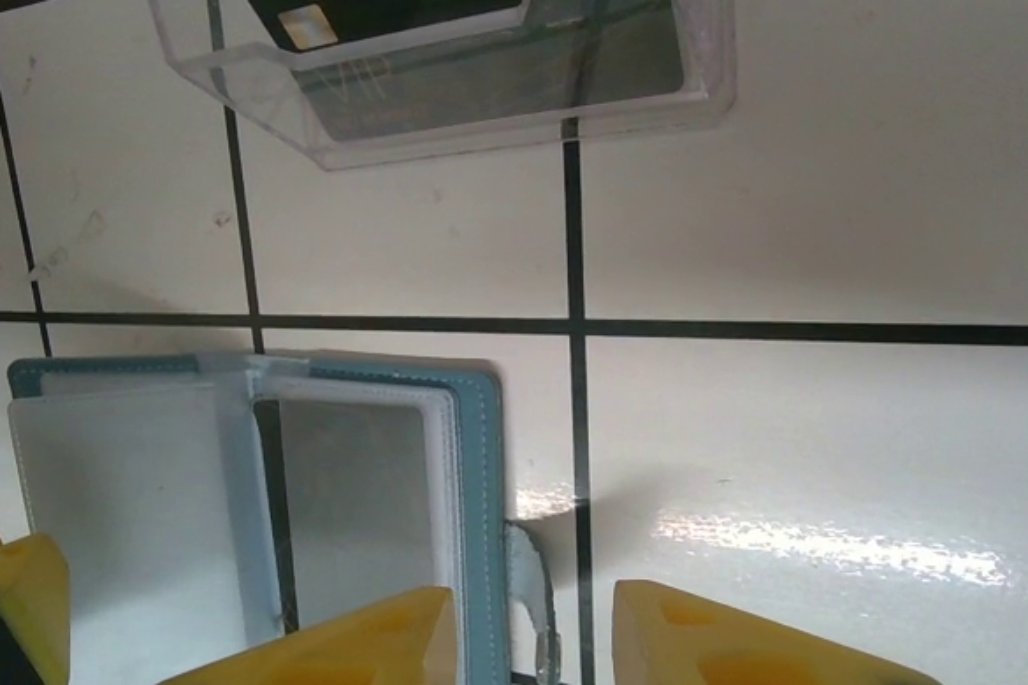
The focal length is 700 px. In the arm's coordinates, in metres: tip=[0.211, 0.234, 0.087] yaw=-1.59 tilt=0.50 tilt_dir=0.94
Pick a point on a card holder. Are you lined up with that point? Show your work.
Card holder: pixel (290, 490)
Where the gripper would land: (666, 455)
Offset right in the image ≈ -0.105 m
Offset up in the image ≈ -0.019 m
Image right, in the arm's axes = (cos(yaw), sin(yaw)) = (cos(-1.59), sin(-1.59)) = (-0.019, -1.000)
Image up, in the arm's axes = (-sin(yaw), cos(yaw)) = (1.000, -0.019)
Move = offset right × image right + offset up × image up = -0.105 × (-0.019, -1.000) + (-0.019) × (1.000, -0.019) = (-0.017, 0.105) m
Target = tip + move = (0.211, 0.234) + (-0.017, 0.105) = (0.194, 0.339) m
Length of the move = √((-0.017)² + 0.105²) = 0.106 m
Lined up (within 0.02 m)? 0.106 ≥ 0.02, so no
